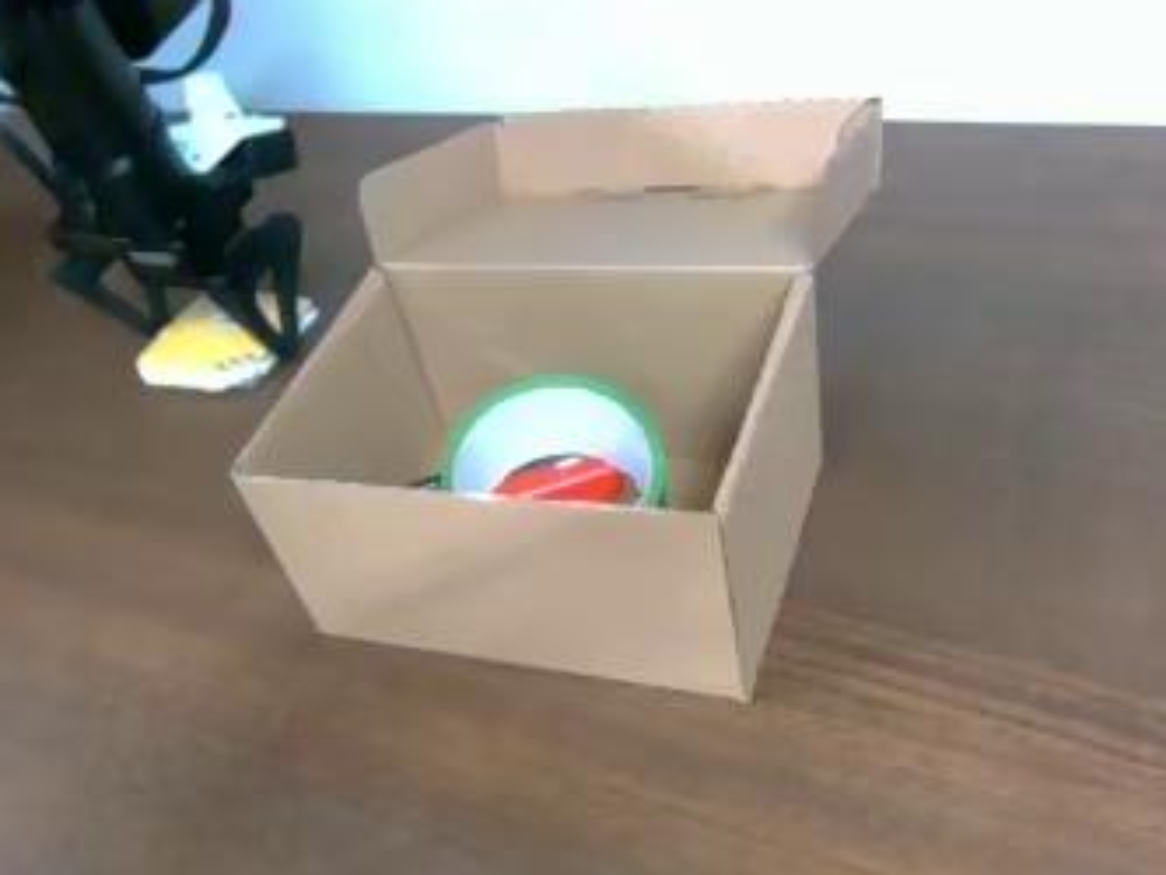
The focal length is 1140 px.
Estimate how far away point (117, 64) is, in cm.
52.5
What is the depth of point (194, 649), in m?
0.517
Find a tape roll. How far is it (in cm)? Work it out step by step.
Location: (551, 418)
Edge pixels: (455, 429), (661, 444)
Apparent size = √((661 − 455)² + (444 − 429)²) = 207 px
Actual size ≈ 8.5 cm
Distance = focal length × actual size / apparent size = 1140 × 8.5 / 207 = 46.8 cm
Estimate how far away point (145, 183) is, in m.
0.553
